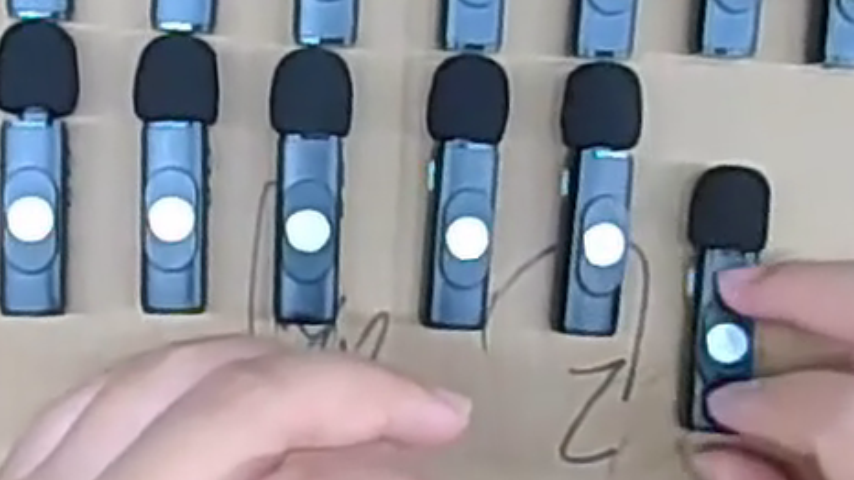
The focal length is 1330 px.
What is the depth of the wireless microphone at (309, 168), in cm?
31.9
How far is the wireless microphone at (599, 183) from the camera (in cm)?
32.6
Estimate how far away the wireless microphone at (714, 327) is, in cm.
32.8
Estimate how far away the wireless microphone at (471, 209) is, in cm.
32.2
